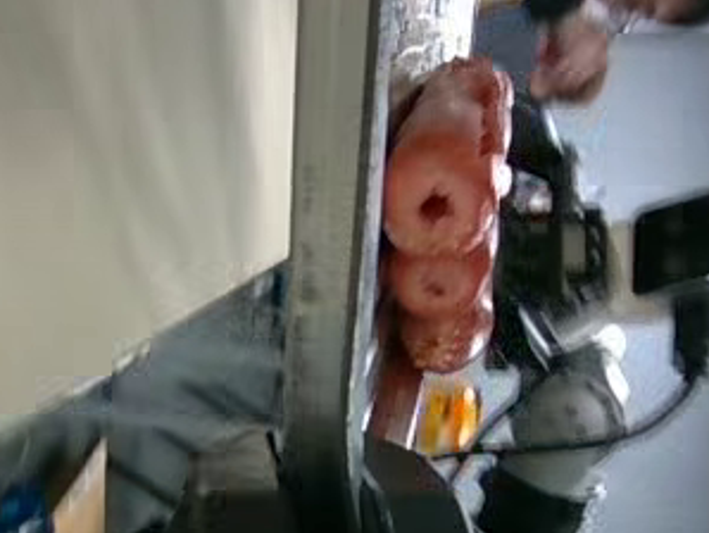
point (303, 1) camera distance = 68 mm
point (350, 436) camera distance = 77 mm
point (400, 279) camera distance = 132 mm
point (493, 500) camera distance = 478 mm
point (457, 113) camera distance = 129 mm
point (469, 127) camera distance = 127 mm
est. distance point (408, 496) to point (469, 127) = 63 mm
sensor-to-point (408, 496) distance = 77 mm
